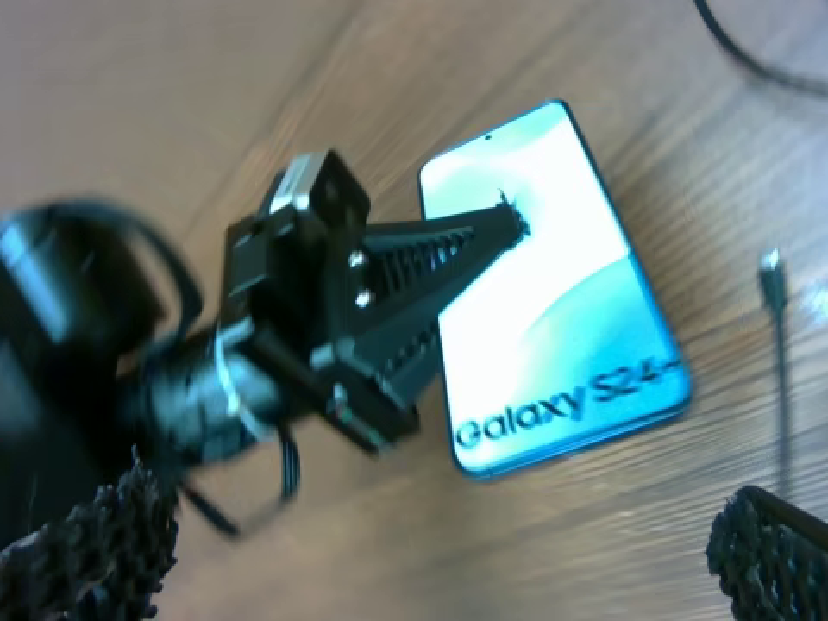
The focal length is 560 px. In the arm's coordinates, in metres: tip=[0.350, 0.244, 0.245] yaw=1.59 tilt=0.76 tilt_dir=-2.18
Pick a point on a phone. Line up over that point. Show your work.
Phone: at (568, 376)
Spot straight below the gripper: (634, 427)
Offset right in the picture ~ -0.022 m
Offset up in the picture ~ 0.012 m
Picture right, in the arm's axes = (cos(yaw), sin(yaw)) = (cos(1.59), sin(1.59)) = (-0.019, 1.000)
Picture up, in the arm's axes = (-sin(yaw), cos(yaw)) = (-1.000, -0.019)
Move = offset right * picture right + offset up * picture up = -0.022 * (-0.019, 1.000) + 0.012 * (-1.000, -0.019) = (-0.012, -0.022) m
Target = tip + move = (0.350, 0.244) + (-0.012, -0.022) = (0.338, 0.222) m
Length of the move = sqrt((-0.012)**2 + (-0.022)**2) = 0.025 m
Lined up before moving (within 0.02 m)? 0.025 >= 0.02, so no
